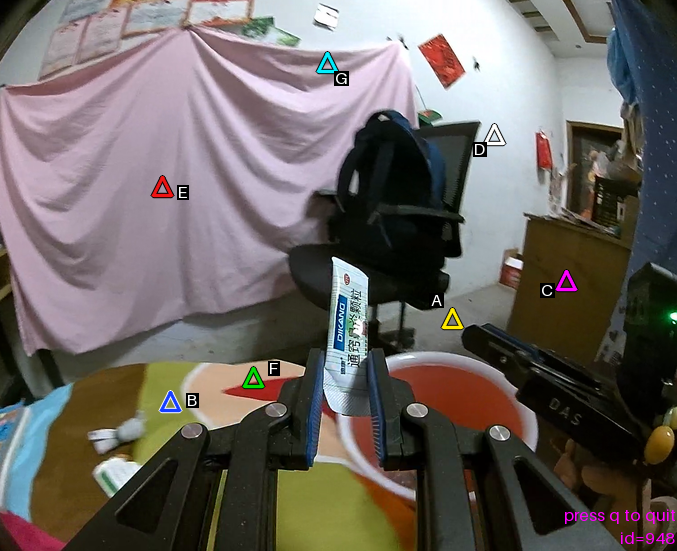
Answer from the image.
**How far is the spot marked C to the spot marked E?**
It comes to 137 cm.

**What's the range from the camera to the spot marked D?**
I'd estimate 163 cm.

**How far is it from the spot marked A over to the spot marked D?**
Best guess: 141 cm.

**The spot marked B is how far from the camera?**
Somewhere near 25 cm.

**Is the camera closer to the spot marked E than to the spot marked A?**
Yep.

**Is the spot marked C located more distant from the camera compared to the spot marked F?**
Yep.

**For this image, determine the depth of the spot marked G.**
It's about 92 cm away.

